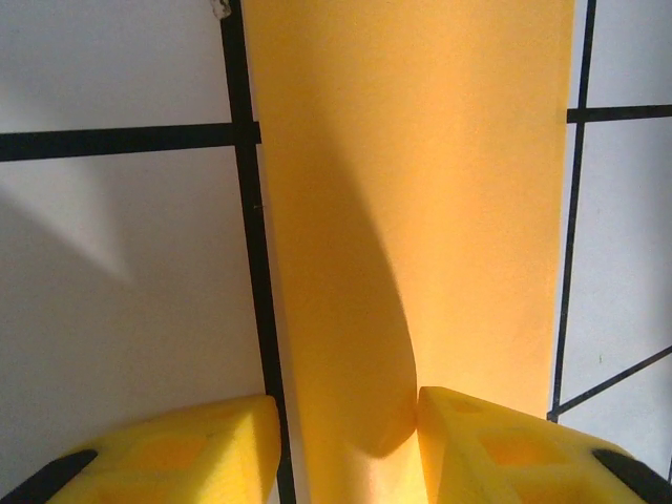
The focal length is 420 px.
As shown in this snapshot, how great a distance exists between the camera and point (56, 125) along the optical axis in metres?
0.062

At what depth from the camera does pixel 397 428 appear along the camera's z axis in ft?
0.339

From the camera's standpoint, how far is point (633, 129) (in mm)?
132

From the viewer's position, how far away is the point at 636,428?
181 mm

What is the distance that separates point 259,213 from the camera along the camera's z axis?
0.262 feet

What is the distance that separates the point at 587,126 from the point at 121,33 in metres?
0.122

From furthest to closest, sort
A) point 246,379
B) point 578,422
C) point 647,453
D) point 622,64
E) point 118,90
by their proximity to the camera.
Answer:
point 647,453
point 578,422
point 622,64
point 246,379
point 118,90

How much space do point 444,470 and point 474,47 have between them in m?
0.089

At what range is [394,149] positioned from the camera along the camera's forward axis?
0.088m

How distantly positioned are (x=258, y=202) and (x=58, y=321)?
3.9cm

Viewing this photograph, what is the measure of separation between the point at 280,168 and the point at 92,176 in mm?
32

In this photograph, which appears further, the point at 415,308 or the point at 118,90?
the point at 415,308

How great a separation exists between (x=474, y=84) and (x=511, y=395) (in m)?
0.093

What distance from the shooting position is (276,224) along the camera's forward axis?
0.081 m

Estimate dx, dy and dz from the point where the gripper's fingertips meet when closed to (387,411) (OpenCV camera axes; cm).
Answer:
(1.2, 0.4, 0.7)

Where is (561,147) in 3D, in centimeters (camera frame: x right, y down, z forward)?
(6.4, -3.0, 11.6)

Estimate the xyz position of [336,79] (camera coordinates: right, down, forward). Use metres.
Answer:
(0.000, -0.033, 0.079)

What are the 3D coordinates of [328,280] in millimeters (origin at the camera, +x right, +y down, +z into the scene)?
(-1, 6, 88)

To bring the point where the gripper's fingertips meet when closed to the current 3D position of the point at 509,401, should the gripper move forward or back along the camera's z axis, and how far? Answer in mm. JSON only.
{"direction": "forward", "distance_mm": 35}

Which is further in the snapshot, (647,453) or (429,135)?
(647,453)

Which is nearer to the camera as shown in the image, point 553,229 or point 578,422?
point 553,229

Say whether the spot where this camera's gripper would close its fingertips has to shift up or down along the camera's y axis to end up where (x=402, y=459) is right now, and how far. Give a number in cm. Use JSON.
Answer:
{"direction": "down", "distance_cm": 1.9}

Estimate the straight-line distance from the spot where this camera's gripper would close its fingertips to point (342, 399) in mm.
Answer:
2

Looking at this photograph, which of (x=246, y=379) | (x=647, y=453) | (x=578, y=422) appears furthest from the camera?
(x=647, y=453)

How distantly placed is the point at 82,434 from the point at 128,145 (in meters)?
0.052

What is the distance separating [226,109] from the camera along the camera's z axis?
0.073 m

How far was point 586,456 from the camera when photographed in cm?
6.2
